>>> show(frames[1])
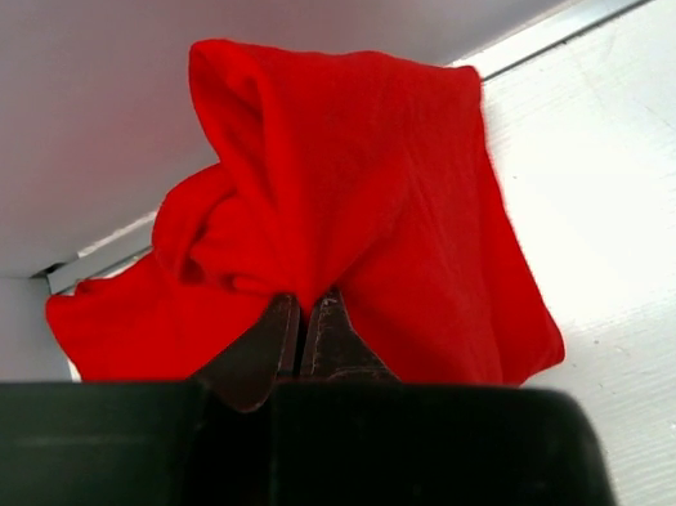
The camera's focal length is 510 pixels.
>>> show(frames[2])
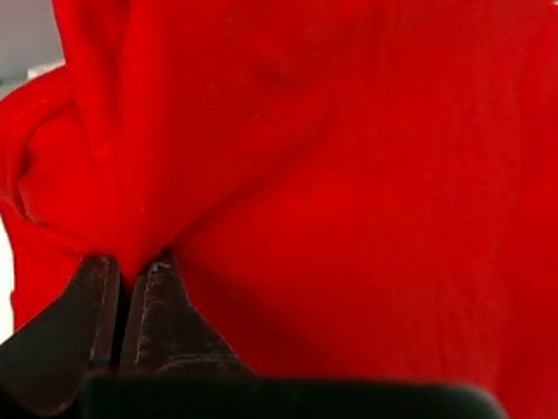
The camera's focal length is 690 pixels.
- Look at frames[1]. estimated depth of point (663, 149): 13.0 inches
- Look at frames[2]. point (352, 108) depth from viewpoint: 7.7 inches
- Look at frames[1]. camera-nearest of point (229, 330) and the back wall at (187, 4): the back wall at (187, 4)
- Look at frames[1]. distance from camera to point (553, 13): 14.4 inches
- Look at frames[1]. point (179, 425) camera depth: 1.4 inches
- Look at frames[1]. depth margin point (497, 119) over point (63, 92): 3.9 inches
